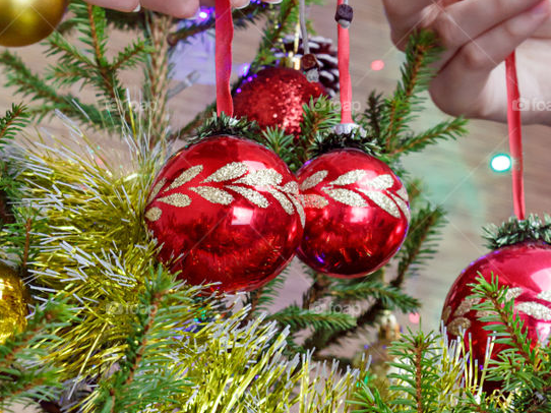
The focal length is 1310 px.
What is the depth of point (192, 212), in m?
0.535
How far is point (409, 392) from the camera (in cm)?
47.2
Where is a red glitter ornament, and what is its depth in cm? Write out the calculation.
Pixel: (225, 213)
Endpoints: (167, 161), (283, 267)
Span in pixels = √((283 − 167)² + (267 − 161)²) = 157 px
Actual span ≈ 6.5 cm
Distance from the camera = focal length × actual span ÷ span in pixels = 1310 × 6.5 ÷ 157 = 54.2 cm
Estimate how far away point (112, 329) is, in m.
0.532
